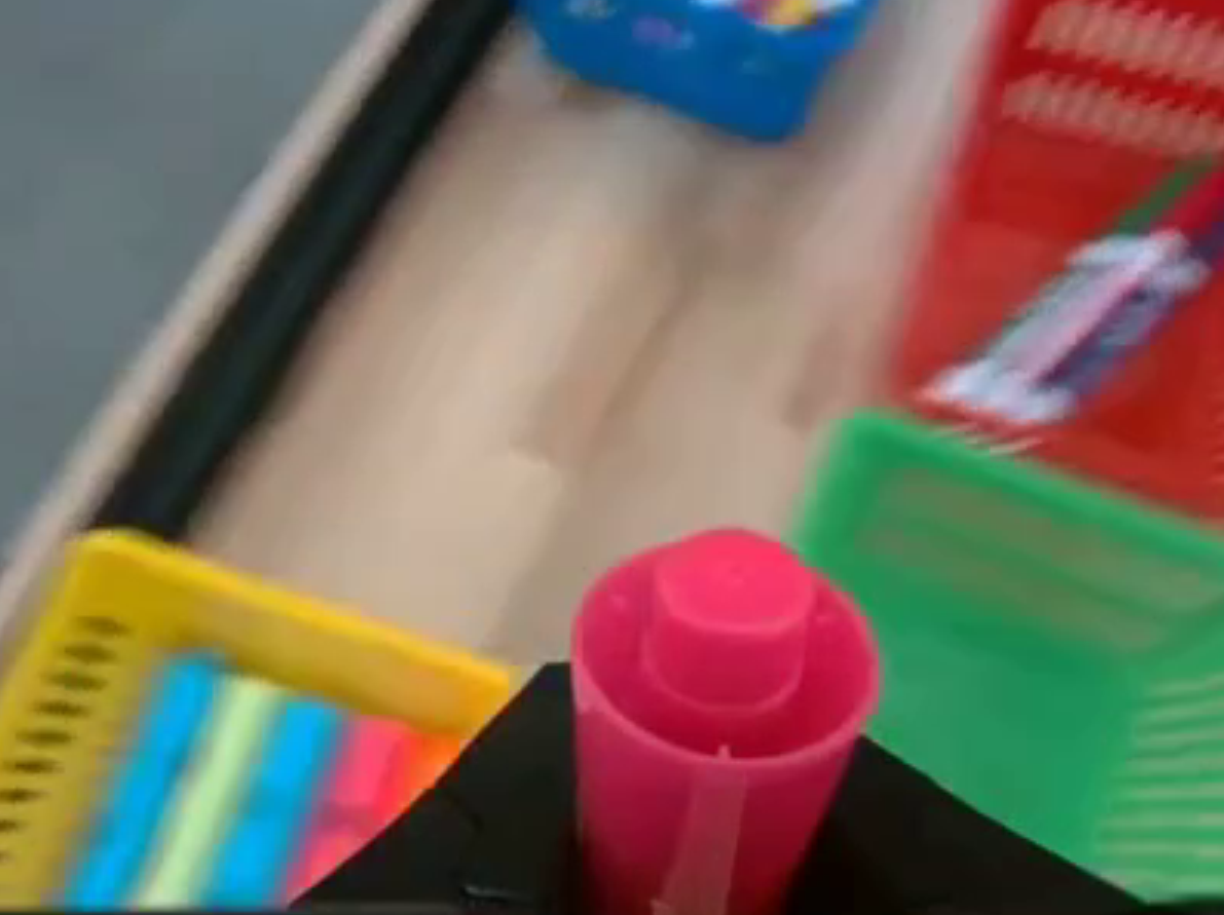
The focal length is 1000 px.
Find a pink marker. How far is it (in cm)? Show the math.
Position in the image: (713, 716)
Edges: (577, 778), (842, 771)
Apparent span = sqrt((842 - 577)^2 + (778 - 771)^2) = 265 px
Actual span: about 1.7 cm
Distance = focal length * actual span / apparent span = 1000 * 1.7 / 265 = 6.4 cm
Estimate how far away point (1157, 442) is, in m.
0.285
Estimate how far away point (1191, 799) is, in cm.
22.7
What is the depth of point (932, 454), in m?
0.233
